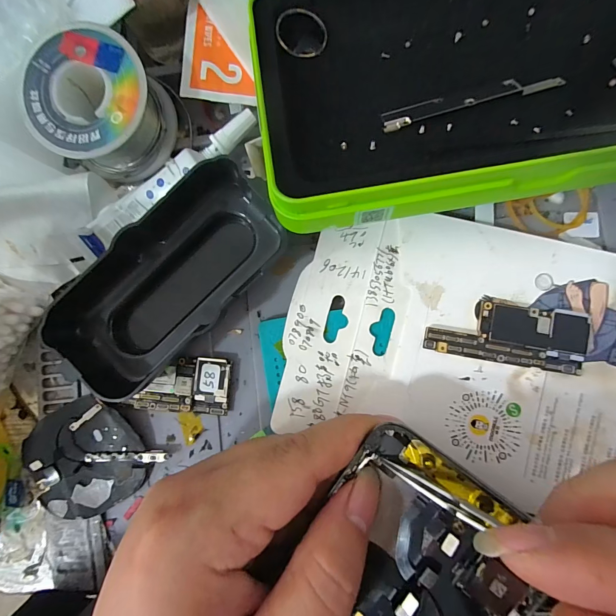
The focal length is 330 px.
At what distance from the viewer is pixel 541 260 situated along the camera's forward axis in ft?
0.489

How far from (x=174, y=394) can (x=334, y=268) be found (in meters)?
0.097

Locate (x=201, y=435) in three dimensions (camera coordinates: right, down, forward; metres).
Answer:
(-0.052, 0.062, 0.161)

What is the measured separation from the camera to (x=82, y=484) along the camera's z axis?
0.519ft

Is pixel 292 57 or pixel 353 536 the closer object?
pixel 353 536

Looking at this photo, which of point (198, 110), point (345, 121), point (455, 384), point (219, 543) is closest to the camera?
point (219, 543)

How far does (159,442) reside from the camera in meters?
0.161

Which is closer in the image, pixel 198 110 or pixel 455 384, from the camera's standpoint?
pixel 455 384

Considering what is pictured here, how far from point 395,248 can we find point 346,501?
0.107 metres

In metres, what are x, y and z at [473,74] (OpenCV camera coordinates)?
(0.064, -0.090, 0.128)

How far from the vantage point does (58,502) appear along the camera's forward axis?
156mm

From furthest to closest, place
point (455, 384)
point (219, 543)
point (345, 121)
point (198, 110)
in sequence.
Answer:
point (198, 110), point (455, 384), point (345, 121), point (219, 543)

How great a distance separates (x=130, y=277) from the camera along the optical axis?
0.512ft

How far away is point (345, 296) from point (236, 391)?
70 millimetres

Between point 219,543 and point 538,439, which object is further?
point 538,439

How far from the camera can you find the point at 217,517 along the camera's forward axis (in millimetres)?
97

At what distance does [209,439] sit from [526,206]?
0.619ft

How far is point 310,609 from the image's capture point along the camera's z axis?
93 millimetres

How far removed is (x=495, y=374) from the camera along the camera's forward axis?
0.148 meters

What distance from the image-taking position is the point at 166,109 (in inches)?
6.36

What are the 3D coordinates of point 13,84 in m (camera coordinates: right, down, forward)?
(-0.123, -0.094, 0.139)

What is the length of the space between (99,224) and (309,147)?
0.372 ft
